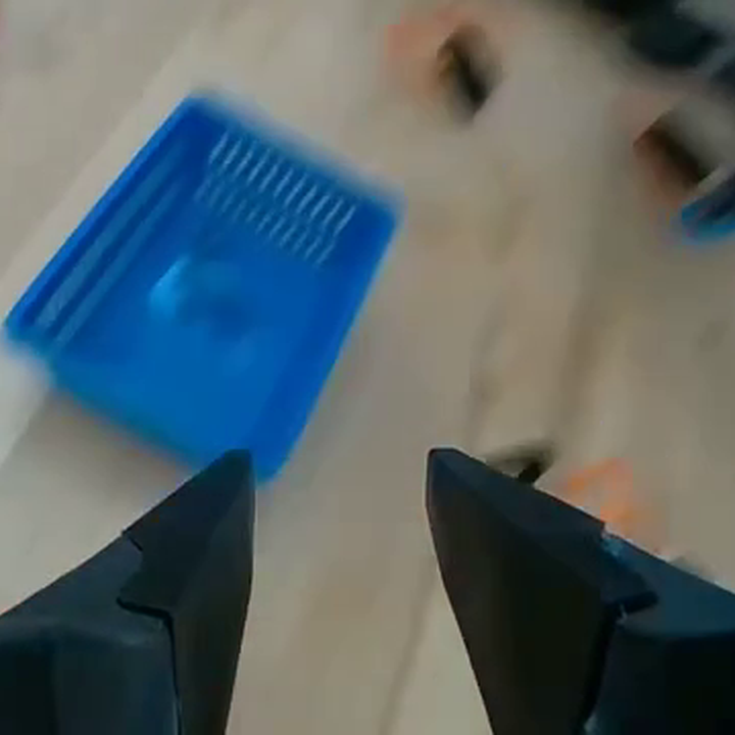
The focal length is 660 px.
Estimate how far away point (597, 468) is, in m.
0.353
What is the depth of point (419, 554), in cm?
30.5
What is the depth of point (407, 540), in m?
0.307
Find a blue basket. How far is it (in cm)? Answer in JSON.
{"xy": [203, 307], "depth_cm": 32.3}
